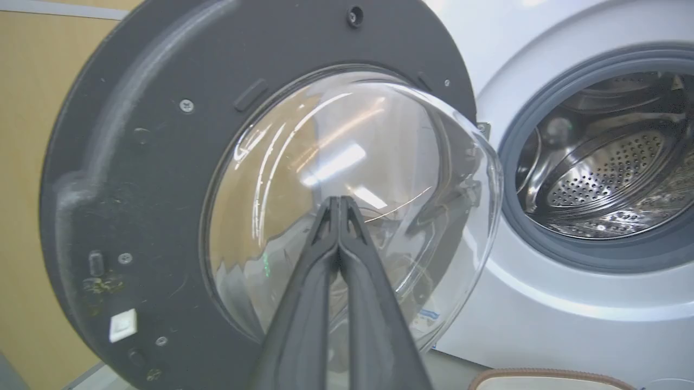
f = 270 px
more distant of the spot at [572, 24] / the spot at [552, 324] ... spot at [552, 324]
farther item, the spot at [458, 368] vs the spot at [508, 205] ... spot at [458, 368]
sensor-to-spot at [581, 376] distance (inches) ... 16.4
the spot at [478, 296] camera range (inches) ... 19.9
